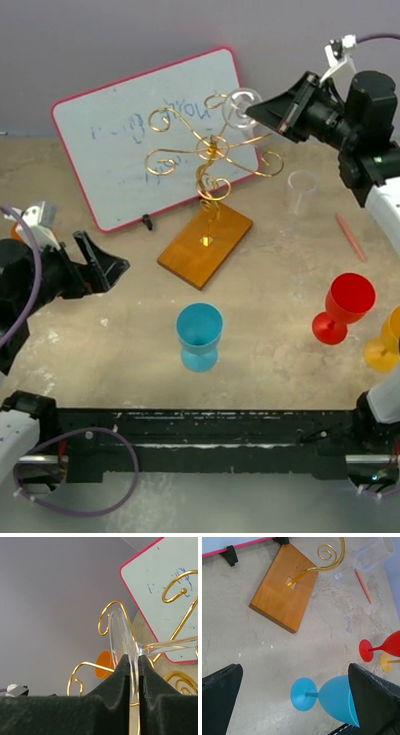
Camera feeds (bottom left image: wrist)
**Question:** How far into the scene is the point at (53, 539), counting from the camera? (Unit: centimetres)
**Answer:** 72.3 cm

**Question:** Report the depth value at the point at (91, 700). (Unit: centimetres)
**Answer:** 3.5 cm

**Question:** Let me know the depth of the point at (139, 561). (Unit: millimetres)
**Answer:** 468 mm

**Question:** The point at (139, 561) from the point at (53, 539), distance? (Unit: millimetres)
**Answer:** 379 mm

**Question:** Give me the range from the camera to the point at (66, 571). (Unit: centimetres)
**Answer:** 76.0 cm

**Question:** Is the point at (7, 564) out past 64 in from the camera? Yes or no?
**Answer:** No

